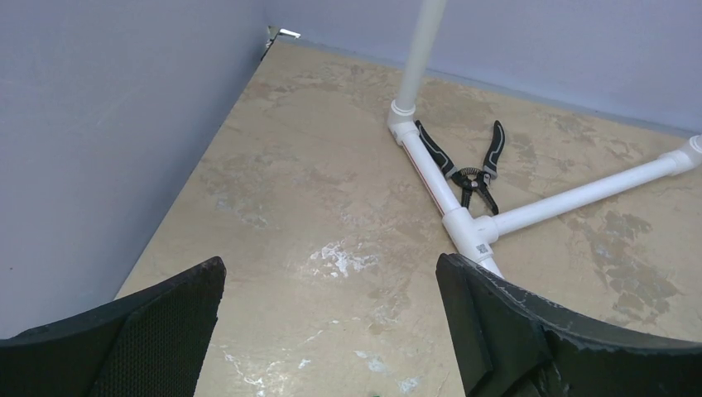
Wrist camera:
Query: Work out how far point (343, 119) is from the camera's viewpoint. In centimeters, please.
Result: 52.6 centimeters
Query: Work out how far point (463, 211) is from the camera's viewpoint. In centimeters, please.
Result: 42.4 centimeters
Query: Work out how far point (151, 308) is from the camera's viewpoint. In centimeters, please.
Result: 8.6 centimeters
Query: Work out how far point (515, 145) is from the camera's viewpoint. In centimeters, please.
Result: 52.1 centimeters
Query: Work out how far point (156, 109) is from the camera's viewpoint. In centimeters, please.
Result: 40.3 centimeters
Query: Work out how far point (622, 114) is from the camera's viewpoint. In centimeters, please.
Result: 58.1 centimeters
